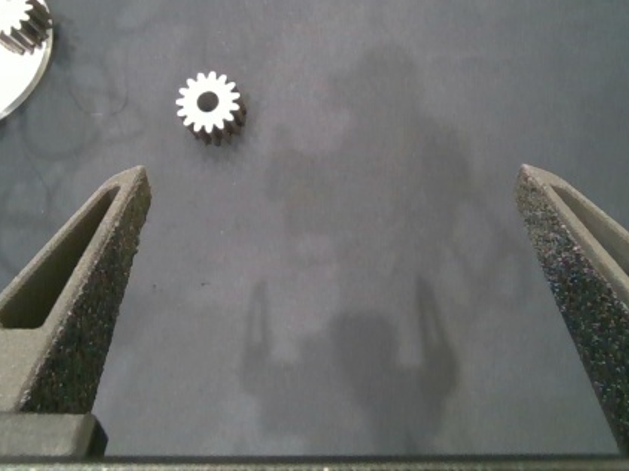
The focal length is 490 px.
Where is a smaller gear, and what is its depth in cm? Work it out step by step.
Pixel: (212, 112)
Endpoints: (188, 82), (237, 131)
Apparent size = sqrt((237 - 188)^2 + (131 - 82)^2) = 69 px
Actual size: about 4.5 cm
Depth = focal length * actual size / apparent size = 490 * 4.5 / 69 = 32.0 cm
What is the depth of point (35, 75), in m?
0.35
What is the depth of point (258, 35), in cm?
34.8
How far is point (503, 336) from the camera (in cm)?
29.3
